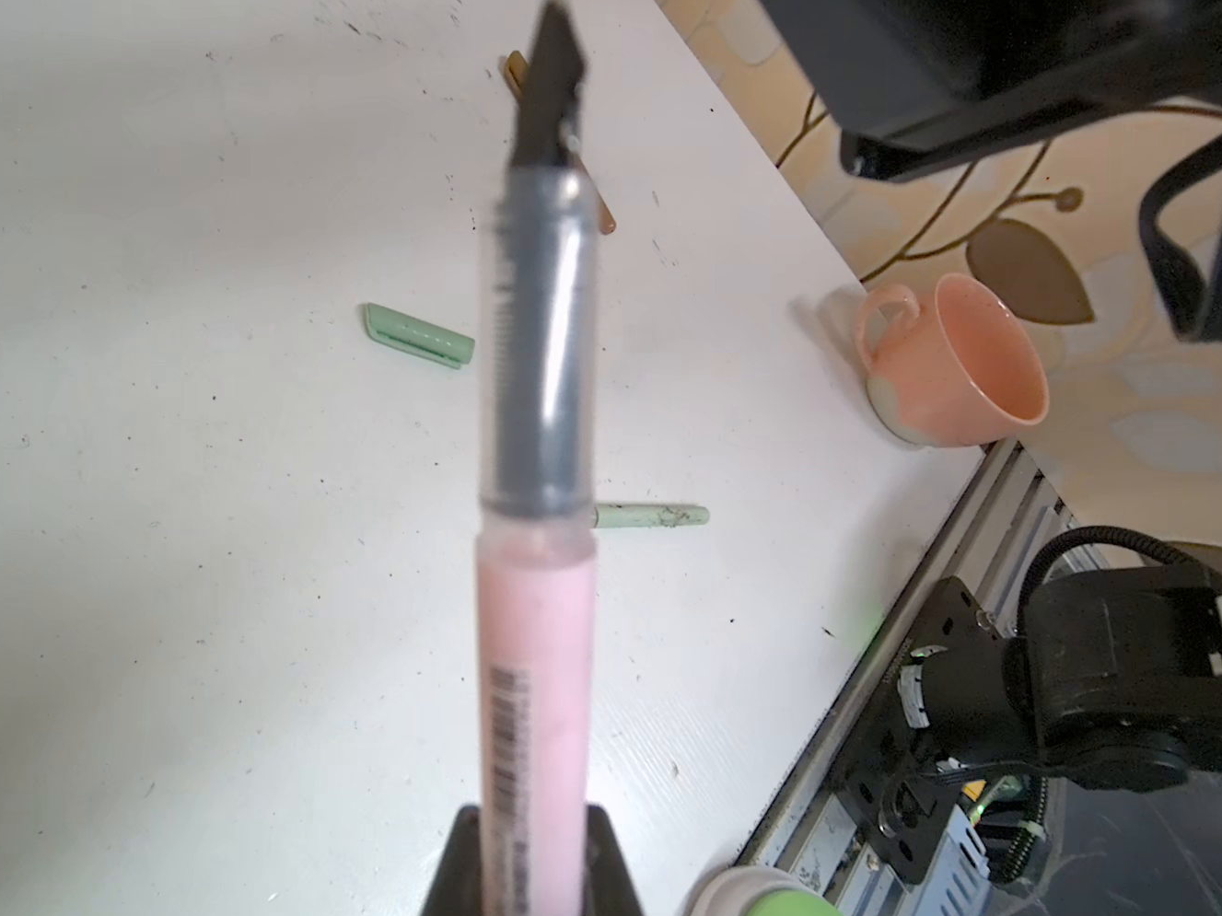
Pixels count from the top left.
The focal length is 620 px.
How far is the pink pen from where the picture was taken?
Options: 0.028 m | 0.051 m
0.051 m
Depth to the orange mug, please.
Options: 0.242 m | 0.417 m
0.417 m
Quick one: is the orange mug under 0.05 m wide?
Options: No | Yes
No
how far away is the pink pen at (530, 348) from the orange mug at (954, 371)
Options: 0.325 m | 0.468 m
0.468 m
